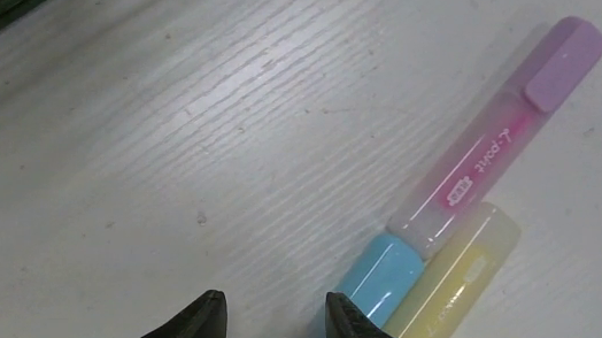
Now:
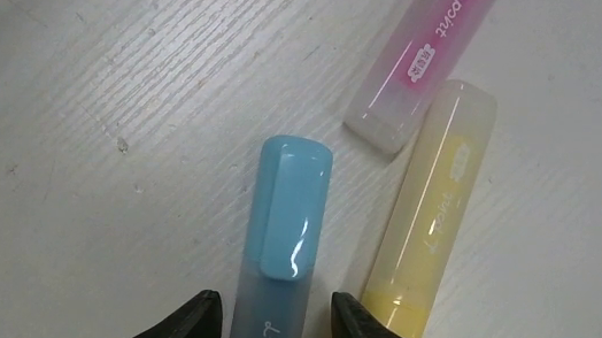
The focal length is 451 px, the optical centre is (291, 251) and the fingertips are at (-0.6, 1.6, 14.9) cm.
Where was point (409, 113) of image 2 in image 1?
[443, 228]
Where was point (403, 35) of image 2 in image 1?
[447, 164]
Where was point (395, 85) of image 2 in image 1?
[435, 205]
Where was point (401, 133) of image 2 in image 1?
[435, 244]
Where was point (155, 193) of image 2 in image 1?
[221, 260]
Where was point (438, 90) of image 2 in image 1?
[471, 209]
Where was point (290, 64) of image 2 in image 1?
[349, 172]
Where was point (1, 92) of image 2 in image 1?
[114, 161]
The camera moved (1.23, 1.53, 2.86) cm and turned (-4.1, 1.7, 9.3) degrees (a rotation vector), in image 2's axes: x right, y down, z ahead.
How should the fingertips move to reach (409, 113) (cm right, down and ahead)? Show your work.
Same point in image 1: (443, 228)
Lens distortion: small
Corrected for the turn = (443, 228) rotated by (4.1, -1.7, -9.3) degrees = (421, 173)
Disparity in y = 173 − 113 = 60 px
Pixels from centre = 173 − 251 = -78 px
Depth = (focal length × move down − pixels from centre × move ahead) / disparity = (451 × 1.53 − (-78) × 2.86) / 60 = (690.03 − (-223.08)) / 60 = 913.11 / 60 = 15.2 cm
Right of the camera = (x − centre x) × depth / focal length = (409 − 291) × 15.2 / 451 = 4.0 cm
Down from the camera = (y − centre y) × depth / focal length = (113 − 251) × 15.2 / 451 = -4.7 cm
From the fingertips = (right, down, depth) − fingertips = (4.0, -4.7, 15.2) − (-0.6, 1.6, 14.9) = (4.6, -6.3, 0.3) cm
Is that point where the fingertips would close? no
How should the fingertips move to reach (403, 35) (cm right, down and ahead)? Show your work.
Same point in image 1: (447, 164)
Lens distortion: small
Corrected for the turn = (447, 164) rotated by (4.1, -1.7, -9.3) degrees = (416, 108)
Disparity in y = 108 − 35 = 73 px
Pixels from centre = 108 − 251 = -143 px
Depth = (focal length × move down − pixels from centre × move ahead) / disparity = (451 × 1.53 − (-143) × 2.86) / 73 = (690.03 − (-408.98)) / 73 = 1099.01 / 73 = 15.1 cm
Right of the camera = (x − centre x) × depth / focal length = (403 − 291) × 15.1 / 451 = 3.7 cm
Down from the camera = (y − centre y) × depth / focal length = (35 − 251) × 15.1 / 451 = -7.2 cm
From the fingertips = (right, down, depth) − fingertips = (3.7, -7.2, 15.1) − (-0.6, 1.6, 14.9) = (4.3, -8.8, 0.2) cm
Is that point where the fingertips would close? no
